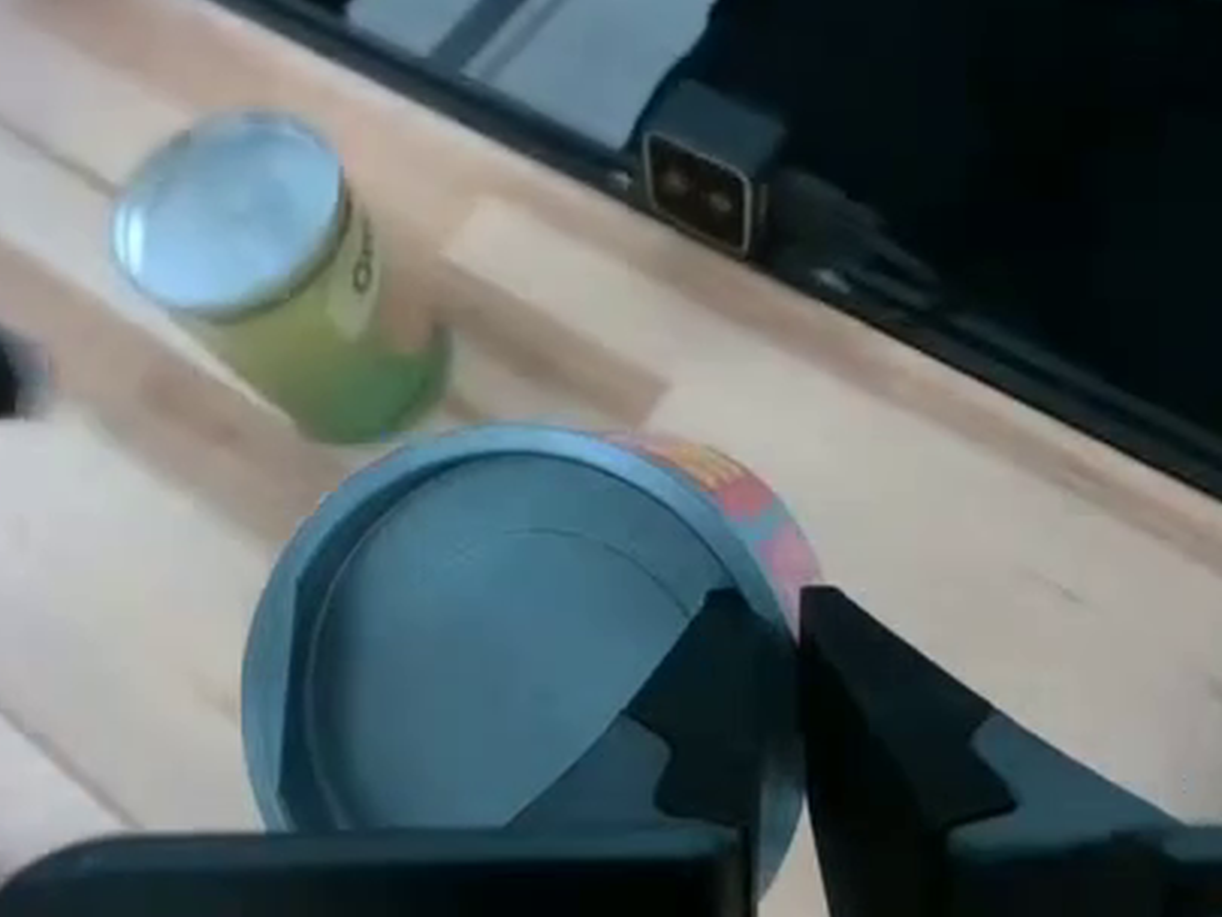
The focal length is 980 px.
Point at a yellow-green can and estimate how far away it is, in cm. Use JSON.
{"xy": [242, 230], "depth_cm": 27.3}
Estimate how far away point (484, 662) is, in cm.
11.2
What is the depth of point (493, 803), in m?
0.112
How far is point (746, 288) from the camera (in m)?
0.357
